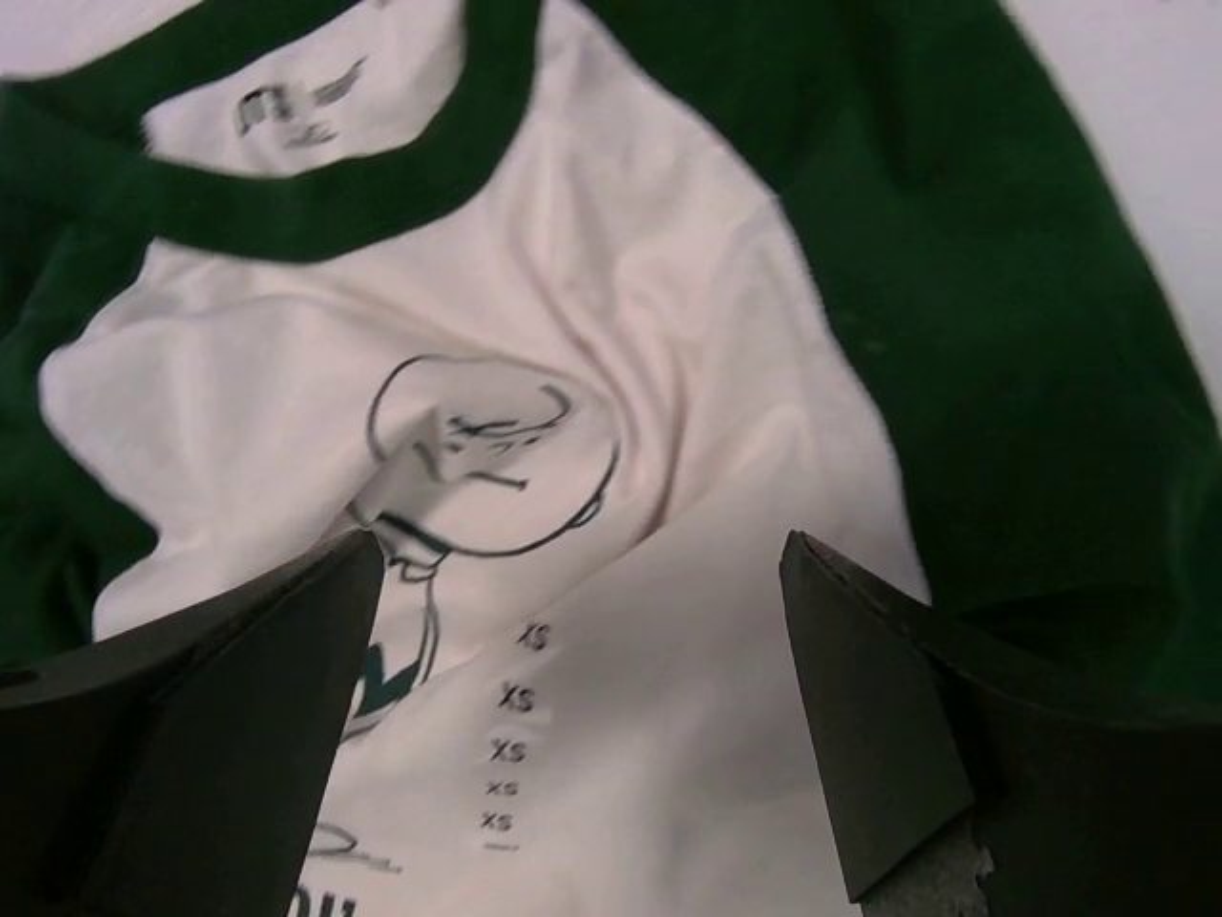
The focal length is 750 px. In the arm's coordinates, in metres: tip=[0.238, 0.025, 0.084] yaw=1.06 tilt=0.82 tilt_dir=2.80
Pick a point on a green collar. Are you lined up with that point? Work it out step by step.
Green collar: pixel (323, 201)
Where the gripper would land if it went straight down: (634, 506)
Error right in the picture: about -0.095 m
Error up in the picture: about 0.090 m
Picture right, in the arm's axes = (cos(yaw), sin(yaw)) = (cos(1.06), sin(1.06)) = (0.489, 0.872)
Picture up, in the arm's axes = (-sin(yaw), cos(yaw)) = (-0.872, 0.489)
Move = error right * picture right + error up * picture up = -0.095 * (0.489, 0.872) + 0.090 * (-0.872, 0.489) = (-0.125, -0.039) m
Target = tip + move = (0.238, 0.025) + (-0.125, -0.039) = (0.113, -0.014) m
Distance to move = sqrt((-0.125)^2 + (-0.039)^2) = 0.131 m
Lined up (within 0.02 m)? 0.131 >= 0.02, so no
